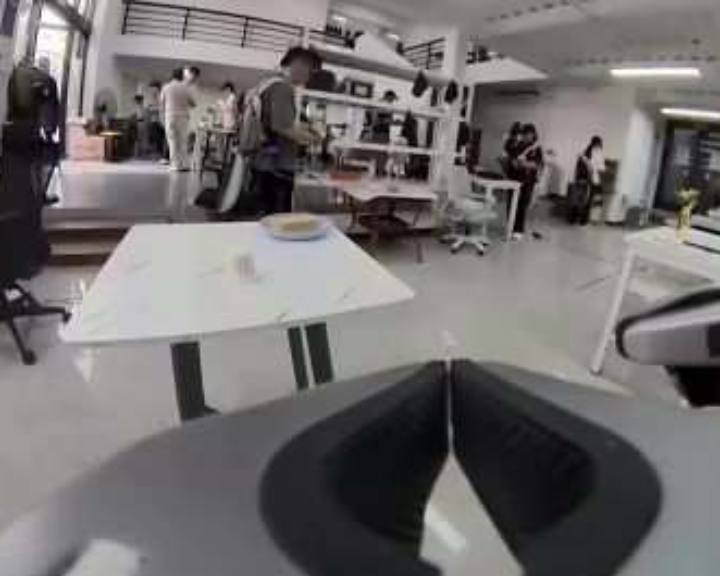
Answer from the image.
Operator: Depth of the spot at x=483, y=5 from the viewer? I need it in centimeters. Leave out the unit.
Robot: 271.1
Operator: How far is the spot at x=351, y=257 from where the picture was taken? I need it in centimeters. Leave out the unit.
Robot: 97.3
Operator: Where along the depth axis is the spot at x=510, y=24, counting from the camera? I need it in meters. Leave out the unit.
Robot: 2.881
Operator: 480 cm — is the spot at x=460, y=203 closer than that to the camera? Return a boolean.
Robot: true
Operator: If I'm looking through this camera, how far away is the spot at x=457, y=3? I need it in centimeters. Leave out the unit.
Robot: 281.7
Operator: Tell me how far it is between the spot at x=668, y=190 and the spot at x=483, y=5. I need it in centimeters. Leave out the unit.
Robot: 475.8
